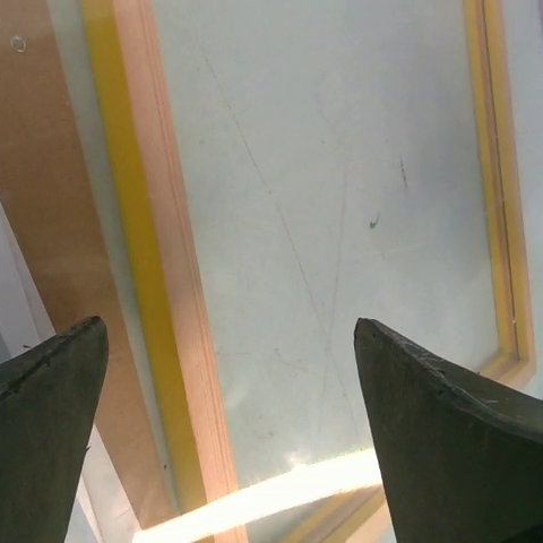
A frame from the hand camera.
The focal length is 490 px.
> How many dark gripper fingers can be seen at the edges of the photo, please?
There are two dark gripper fingers.
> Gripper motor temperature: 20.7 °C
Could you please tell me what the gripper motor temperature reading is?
The gripper motor temperature reads 20.7 °C.
> Test item: indicate whether the brown backing board at 31,169 is located left or right of the gripper.
The brown backing board at 31,169? left.
> How far must you still advance to be level with the brown backing board at 31,169, in millimetres?
Roughly 36 mm.
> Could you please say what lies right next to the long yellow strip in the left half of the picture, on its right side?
A pale pinkish, wood-like strip
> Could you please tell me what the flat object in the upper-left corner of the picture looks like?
A brown board or panel
